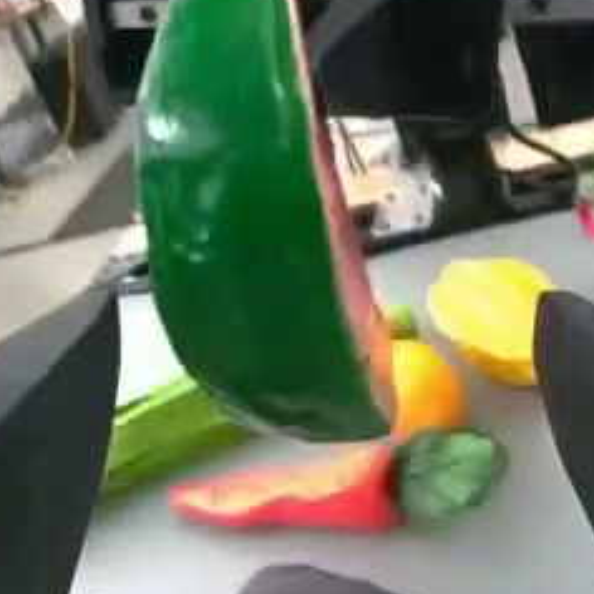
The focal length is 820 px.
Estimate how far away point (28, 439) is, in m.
0.074
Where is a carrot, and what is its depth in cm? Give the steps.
Location: (426, 476)
Edge pixels: (333, 459), (348, 530)
Apparent size = √((348 - 333)² + (530 - 459)²) = 73 px
True size ≈ 3.7 cm
Distance = focal length × true size / apparent size = 820 × 3.7 / 73 = 41.6 cm
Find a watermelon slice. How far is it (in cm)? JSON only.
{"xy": [257, 265], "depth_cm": 10.8}
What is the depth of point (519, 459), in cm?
43.9
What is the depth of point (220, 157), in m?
0.106
